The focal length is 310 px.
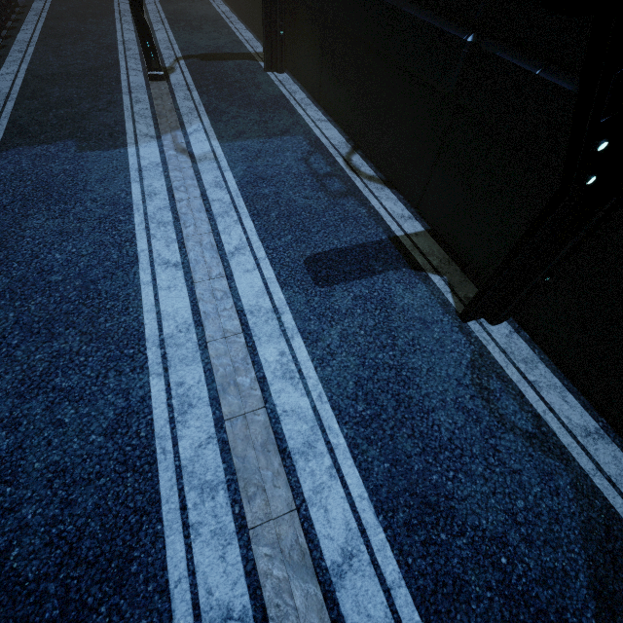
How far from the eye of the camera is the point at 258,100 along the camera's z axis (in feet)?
33.4

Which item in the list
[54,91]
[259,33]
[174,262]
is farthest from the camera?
[259,33]

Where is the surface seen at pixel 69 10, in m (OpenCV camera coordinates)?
(-11.42, -14.22, 14.70)

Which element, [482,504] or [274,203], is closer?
[482,504]

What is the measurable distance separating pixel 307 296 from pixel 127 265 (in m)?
3.26

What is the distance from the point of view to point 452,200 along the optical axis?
6.10 m

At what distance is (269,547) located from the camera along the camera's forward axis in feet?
10.9

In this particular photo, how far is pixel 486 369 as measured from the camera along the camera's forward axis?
484 cm

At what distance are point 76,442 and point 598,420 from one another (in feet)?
23.0

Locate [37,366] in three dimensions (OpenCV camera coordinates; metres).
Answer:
(-3.80, 0.76, 4.32)

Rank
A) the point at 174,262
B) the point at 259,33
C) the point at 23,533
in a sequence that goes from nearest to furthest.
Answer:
the point at 23,533, the point at 174,262, the point at 259,33

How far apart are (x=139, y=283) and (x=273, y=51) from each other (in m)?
11.0

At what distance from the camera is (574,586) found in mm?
3334

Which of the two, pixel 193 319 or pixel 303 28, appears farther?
pixel 303 28

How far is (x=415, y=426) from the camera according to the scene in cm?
422

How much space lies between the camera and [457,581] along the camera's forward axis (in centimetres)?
328

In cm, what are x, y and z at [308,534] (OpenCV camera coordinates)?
(-4, 247, 344)

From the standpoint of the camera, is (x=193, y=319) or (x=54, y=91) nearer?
(x=193, y=319)

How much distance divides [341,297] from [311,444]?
2.51m

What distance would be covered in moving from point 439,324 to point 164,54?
14.7 m

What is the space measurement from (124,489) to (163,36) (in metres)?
17.6

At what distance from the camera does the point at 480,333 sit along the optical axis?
525 cm

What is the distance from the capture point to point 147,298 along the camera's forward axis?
515 centimetres
